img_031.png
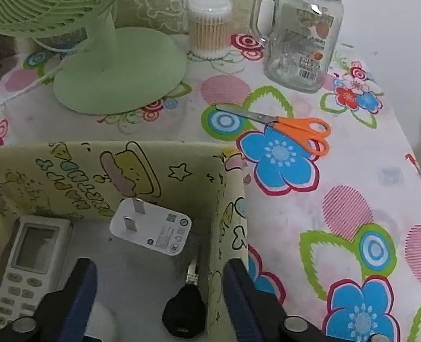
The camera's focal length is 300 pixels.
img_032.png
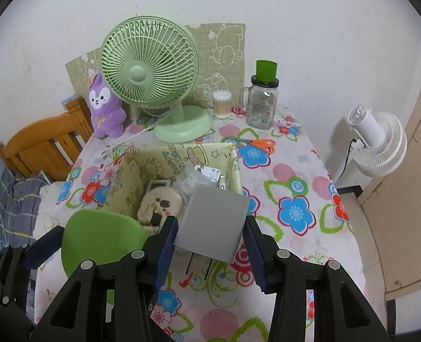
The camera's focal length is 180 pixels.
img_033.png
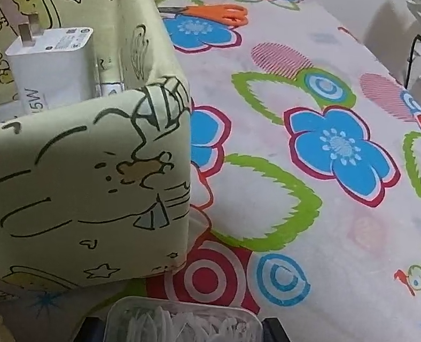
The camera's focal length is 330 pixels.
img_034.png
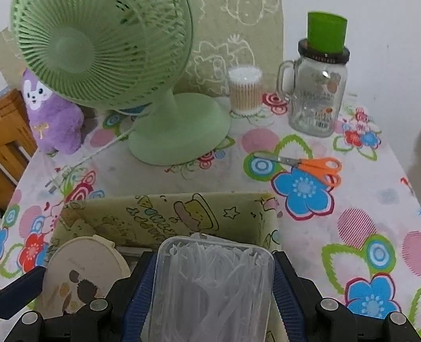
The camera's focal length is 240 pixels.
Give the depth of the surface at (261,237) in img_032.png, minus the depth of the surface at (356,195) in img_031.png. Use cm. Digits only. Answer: -17.8
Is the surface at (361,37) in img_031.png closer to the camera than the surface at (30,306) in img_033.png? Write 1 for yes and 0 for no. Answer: 0
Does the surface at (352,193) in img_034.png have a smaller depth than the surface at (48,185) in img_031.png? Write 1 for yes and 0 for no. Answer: 0
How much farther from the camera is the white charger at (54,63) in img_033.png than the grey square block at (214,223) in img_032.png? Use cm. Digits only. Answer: 4.6
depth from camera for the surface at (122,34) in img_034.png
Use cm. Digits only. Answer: 17.5
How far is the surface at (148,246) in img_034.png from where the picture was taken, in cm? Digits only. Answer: 24.7
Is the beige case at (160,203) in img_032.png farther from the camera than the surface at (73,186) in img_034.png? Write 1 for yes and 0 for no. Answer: 0
